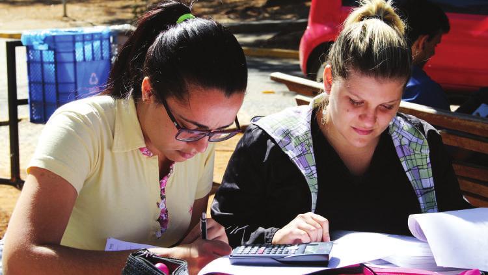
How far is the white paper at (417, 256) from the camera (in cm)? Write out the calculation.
Opposite edges: (381, 258), (463, 269)
Physical span: about 22.8 cm
Span in the image = sqrt((463 - 381)^2 + (269 - 258)^2) = 83 px
Focal length: about 670 px
Depth = focal length * physical span / span in the image = 670 * 22.8 / 83 = 184.0 cm
